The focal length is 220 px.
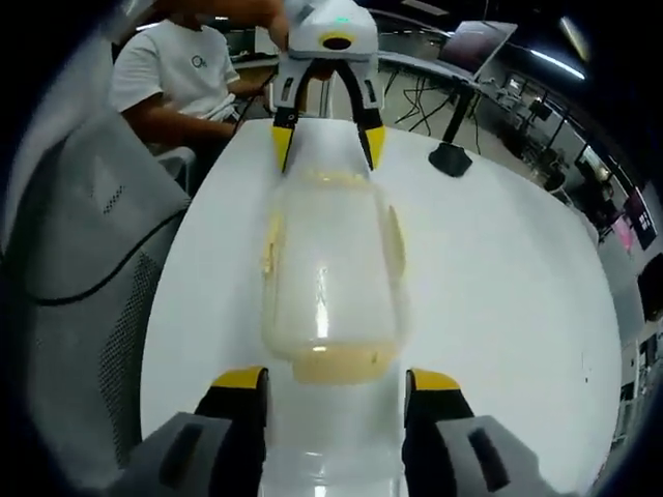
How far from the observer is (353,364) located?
5.63 inches

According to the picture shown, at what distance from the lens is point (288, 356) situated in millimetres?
141

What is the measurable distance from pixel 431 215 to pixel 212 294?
0.780 ft

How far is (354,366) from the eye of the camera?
0.143m

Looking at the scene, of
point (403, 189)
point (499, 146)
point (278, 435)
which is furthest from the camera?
point (499, 146)

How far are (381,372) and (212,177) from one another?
0.274 meters

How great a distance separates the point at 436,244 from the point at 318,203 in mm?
130

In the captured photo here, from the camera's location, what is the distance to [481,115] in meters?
2.892

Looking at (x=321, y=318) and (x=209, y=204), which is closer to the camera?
(x=321, y=318)

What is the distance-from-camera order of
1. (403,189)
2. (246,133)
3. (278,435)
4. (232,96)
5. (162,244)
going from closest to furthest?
(278,435), (162,244), (403,189), (246,133), (232,96)

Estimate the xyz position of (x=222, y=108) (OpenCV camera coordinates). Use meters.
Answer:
(-0.372, -0.520, 0.528)

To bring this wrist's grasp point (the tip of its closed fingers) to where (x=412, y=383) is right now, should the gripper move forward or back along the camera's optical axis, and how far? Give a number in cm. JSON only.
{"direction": "back", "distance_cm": 4.2}

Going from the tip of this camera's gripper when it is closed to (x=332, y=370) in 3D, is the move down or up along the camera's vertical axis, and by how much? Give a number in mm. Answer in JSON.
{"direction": "down", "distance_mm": 20}

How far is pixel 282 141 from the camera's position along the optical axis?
7.56 inches

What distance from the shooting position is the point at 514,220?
0.267 meters

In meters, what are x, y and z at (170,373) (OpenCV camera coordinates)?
(-0.125, 0.085, 0.118)

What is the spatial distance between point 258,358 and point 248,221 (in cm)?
12.6

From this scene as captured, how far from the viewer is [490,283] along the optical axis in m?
0.195

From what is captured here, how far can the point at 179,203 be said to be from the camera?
0.669 ft

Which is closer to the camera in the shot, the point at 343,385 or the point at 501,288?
the point at 343,385

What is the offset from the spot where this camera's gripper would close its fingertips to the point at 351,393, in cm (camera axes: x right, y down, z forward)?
(0.2, 3.6, 0.5)

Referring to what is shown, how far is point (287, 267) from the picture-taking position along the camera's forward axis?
0.176 m

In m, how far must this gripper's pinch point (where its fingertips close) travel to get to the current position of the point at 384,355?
0.037

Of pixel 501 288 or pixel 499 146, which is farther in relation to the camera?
pixel 499 146

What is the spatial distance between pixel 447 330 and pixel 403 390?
0.212 feet

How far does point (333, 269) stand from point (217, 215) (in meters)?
0.130

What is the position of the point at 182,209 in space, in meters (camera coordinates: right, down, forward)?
(-0.177, -0.063, 0.209)
